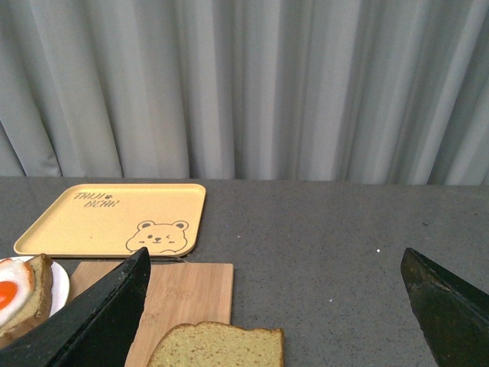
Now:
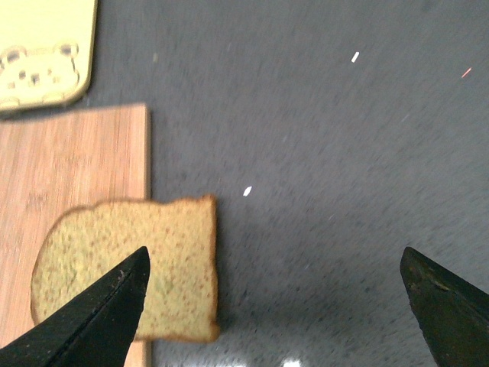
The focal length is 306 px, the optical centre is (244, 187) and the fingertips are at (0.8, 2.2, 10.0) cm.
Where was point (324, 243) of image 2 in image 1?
out of view
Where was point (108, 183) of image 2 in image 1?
[202, 313]
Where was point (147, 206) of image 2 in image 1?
[234, 330]
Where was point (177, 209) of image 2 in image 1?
[256, 335]
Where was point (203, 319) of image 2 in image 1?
out of view
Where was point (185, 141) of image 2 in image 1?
[257, 293]
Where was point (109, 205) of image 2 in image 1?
[207, 325]
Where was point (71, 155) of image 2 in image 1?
[178, 290]
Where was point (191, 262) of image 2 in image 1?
out of view
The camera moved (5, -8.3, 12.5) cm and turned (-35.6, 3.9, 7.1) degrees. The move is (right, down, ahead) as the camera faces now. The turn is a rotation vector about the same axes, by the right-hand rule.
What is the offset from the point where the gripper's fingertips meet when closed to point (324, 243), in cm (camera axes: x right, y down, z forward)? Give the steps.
Same point in image 1: out of view, so can't triangulate
Depth ~ 26.7 cm
Right of the camera = (x - centre x) * depth / focal length = (324 - 244) * 26.7 / 306 = 7.0 cm
Down from the camera = (y - centre y) * depth / focal length = (243 - 187) * 26.7 / 306 = 4.9 cm
From the fingertips = (right, down, depth) - fingertips = (7.0, 4.9, 26.7) - (0.8, 2.2, 10.0) = (6.2, 2.7, 16.7) cm
Between the fingers? no
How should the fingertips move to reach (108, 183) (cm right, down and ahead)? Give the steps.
Same point in image 1: (202, 313)
Lens distortion: small
Corrected for the turn = (202, 313) rotated by (35.6, -3.9, -7.1) degrees = (186, 121)
Parallax in x = 186 - 108 = 78 px
Pixels from centre = 186 - 244 = -58 px
Depth = (focal length * move right - pixels from centre * move ahead) / parallax = (306 * 5 - (-58) * 12.5) / 78 = (1530 - (-725)) / 78 = 2255 / 78 = 28.9 cm
Right of the camera ~ -13.1 cm
Down from the camera ~ -0.3 cm
From the fingertips = (right, down, depth) - fingertips = (-13.1, -0.3, 28.9) - (0.8, 2.2, 10.0) = (-13.9, -2.5, 18.9) cm
Between the fingers? no
